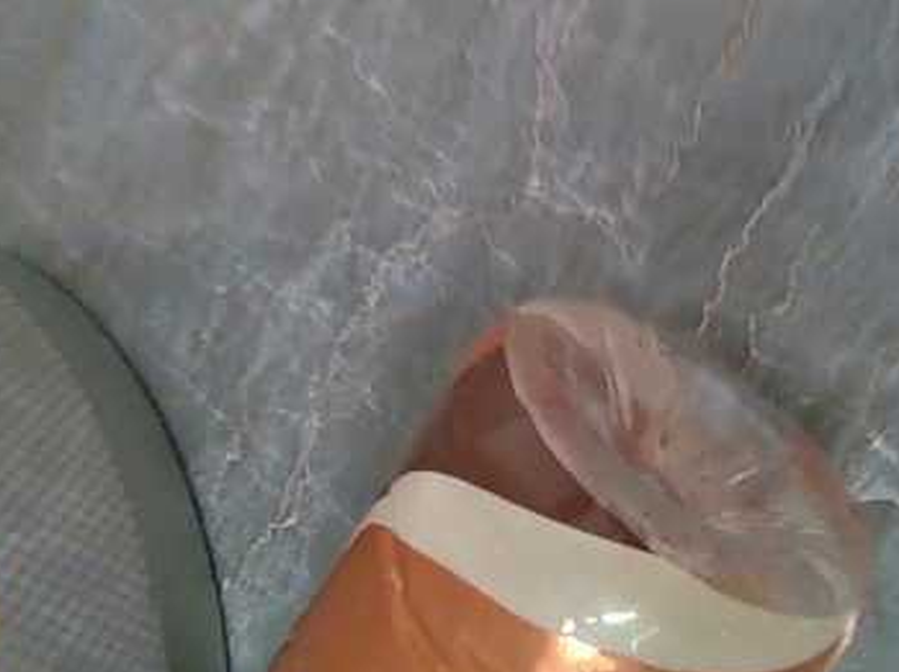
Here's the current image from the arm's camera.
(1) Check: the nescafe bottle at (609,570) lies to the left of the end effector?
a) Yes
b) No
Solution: b
